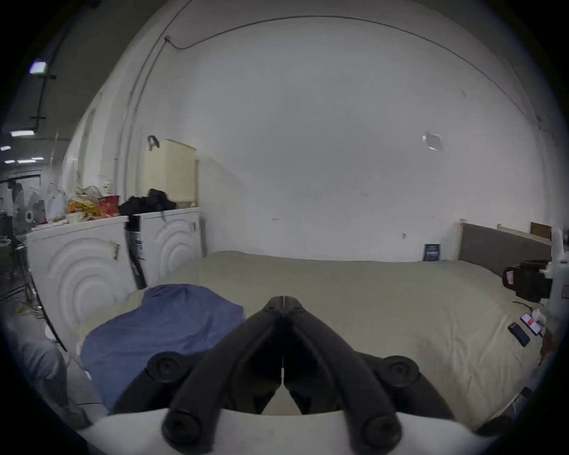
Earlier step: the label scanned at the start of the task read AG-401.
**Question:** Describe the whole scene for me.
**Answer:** A wide bed-like surface with a pale beige-green cover sits against a plain white wall, with a blue cloth lying on it. To the left are white appliance-like units with items on top, and a grey headboard stands at the right. The dark gripper is in the foreground.

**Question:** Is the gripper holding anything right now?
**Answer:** No, the gripper does not appear to be holding anything.

**Question:** Which one is deeper in the image, the point at (154, 199) or the point at (367, 127)?
**Answer:** the point at (367, 127)

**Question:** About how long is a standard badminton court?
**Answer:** A standard badminton court is 13.4 metres long.

**Question:** Taking depth into account, what's the distance between the spot at (159, 335) and the point at (154, 199) in m?
**Answer:** approx. 0.773 metres

**Question:** Along the viewing direction, how far away is the spot at (159, 335) in m?
**Answer:** approx. 0.341 metres

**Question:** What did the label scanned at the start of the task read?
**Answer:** The label read AG-401.

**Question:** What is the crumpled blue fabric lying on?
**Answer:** The beige-green bed cover

